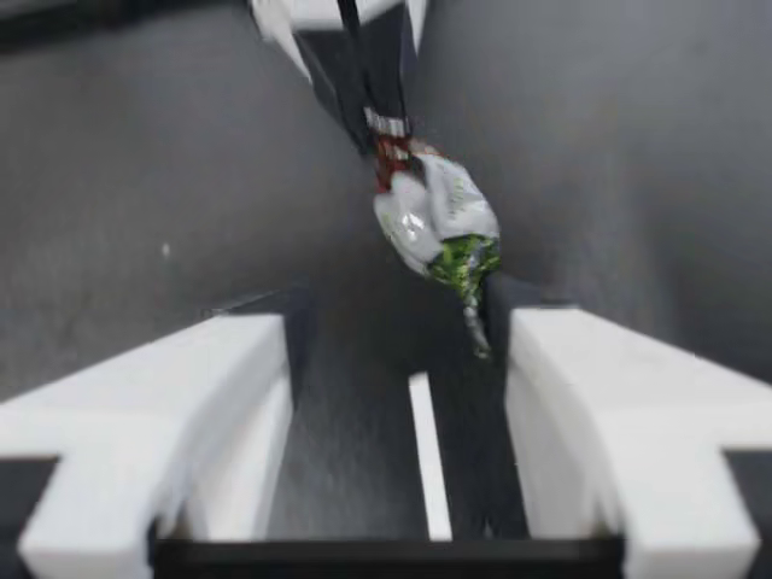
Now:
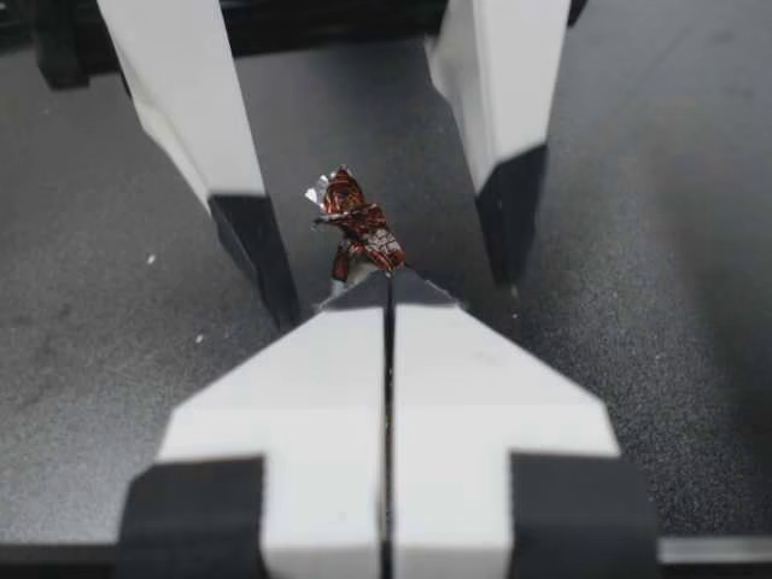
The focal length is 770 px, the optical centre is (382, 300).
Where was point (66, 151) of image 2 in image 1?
[85, 149]
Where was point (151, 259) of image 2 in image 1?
[166, 249]
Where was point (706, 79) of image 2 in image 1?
[680, 85]
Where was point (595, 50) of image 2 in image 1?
[579, 58]
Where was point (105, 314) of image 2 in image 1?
[124, 299]
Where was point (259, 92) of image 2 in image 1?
[267, 95]
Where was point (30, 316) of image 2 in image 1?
[53, 302]
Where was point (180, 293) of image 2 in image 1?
[194, 281]
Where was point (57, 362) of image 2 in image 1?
[79, 344]
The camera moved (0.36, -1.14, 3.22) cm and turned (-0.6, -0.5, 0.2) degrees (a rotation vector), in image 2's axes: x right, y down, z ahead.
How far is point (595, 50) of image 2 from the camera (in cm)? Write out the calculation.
Same point in image 1: (579, 58)
Lens distortion: small
Corrected for the turn = (579, 58) rotated by (0.6, 0.5, -0.2) degrees = (586, 48)
Disparity in x = 586 - 595 = -9 px, too small to triangulate
Estimated depth: about 44.0 cm
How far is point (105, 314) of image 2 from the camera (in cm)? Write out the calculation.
Same point in image 1: (124, 299)
Lens distortion: small
Corrected for the turn = (124, 299) rotated by (0.6, 0.5, -0.2) degrees = (131, 292)
Disparity in x = 131 - 105 = 26 px
Pixels from centre = 131 - 382 = -251 px
Depth = (focal length * move right - pixels from centre * move ahead) / disparity = (770 * 0.36 - (-251) * 3.22) / 26 = (277.2 - (-808.22)) / 26 = 1085.42 / 26 = 41.7 cm
